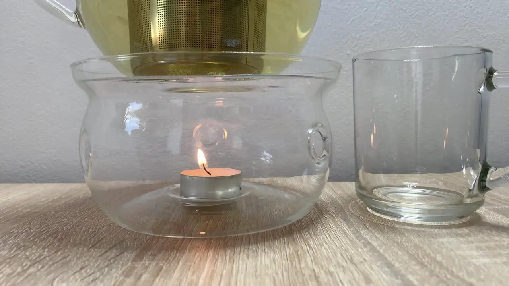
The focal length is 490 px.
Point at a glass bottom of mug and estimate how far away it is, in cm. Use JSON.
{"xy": [420, 205], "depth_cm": 28.3}
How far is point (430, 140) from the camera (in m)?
0.303
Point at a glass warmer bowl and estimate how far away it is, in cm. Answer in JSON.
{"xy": [205, 139], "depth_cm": 31.0}
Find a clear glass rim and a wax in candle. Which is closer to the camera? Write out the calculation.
Clear glass rim: at (281, 57), depth: about 25.6 cm
Wax in candle: at (212, 171), depth: about 32.4 cm
Depths: 25.6 < 32.4
Closer to the camera: clear glass rim
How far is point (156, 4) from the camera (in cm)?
26.8
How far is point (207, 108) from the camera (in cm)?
29.4
